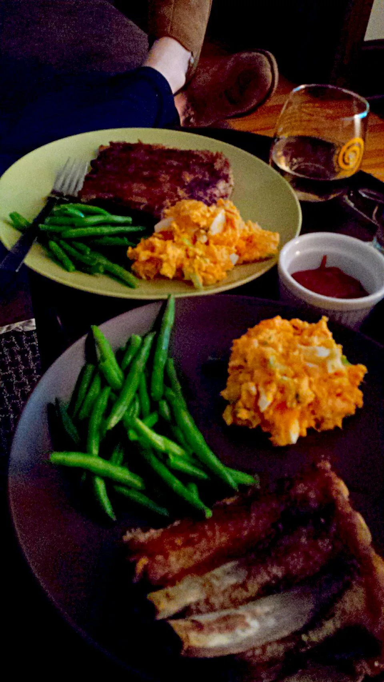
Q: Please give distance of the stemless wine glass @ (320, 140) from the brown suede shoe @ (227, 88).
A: 323 millimetres
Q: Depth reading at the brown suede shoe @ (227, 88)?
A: 912 millimetres
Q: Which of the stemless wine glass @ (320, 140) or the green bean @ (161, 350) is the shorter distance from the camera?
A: the green bean
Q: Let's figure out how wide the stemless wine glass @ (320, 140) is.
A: 103 millimetres
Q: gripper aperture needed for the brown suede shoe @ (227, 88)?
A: 82 millimetres
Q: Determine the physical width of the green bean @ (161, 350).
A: 8 millimetres
